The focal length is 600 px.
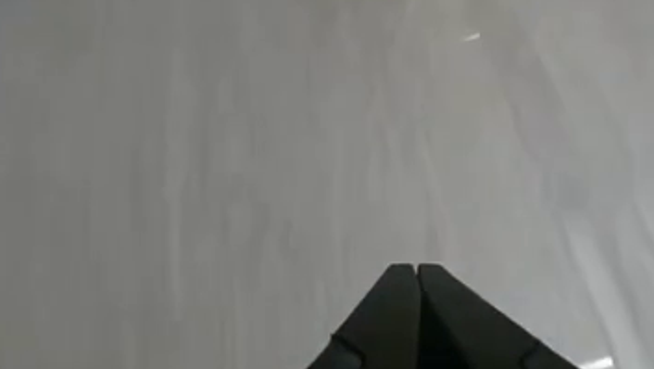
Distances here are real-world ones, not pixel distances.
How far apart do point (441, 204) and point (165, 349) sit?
11.0 cm

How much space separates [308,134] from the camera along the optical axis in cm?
24.0

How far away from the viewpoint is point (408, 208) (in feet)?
0.684

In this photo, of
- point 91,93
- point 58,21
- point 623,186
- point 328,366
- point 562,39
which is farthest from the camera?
point 58,21

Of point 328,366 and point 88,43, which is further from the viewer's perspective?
point 88,43

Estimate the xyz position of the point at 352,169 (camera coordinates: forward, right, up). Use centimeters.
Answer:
(22.5, 1.0, 0.6)

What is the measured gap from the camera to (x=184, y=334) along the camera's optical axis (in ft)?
0.708

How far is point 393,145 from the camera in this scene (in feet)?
0.734

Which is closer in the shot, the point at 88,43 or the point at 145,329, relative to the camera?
the point at 145,329

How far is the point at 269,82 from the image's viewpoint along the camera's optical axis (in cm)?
26.2

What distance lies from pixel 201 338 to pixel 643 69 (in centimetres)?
18.2

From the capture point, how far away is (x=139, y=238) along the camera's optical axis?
9.61 inches

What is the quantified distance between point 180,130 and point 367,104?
0.085 m

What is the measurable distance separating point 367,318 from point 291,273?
0.438 feet

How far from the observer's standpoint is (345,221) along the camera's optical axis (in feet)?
0.706

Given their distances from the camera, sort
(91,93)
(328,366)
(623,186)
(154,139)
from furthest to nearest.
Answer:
(91,93) → (154,139) → (623,186) → (328,366)

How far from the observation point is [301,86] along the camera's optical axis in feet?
0.836

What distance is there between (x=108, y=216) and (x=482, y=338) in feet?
0.699

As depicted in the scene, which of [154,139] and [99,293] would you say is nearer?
[99,293]

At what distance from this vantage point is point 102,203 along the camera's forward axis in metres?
0.261

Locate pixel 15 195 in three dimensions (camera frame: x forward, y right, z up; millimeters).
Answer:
(281, -142, -5)

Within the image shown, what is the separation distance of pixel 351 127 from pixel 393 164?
0.026m

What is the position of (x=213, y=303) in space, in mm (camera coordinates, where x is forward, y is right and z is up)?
(218, -40, -43)
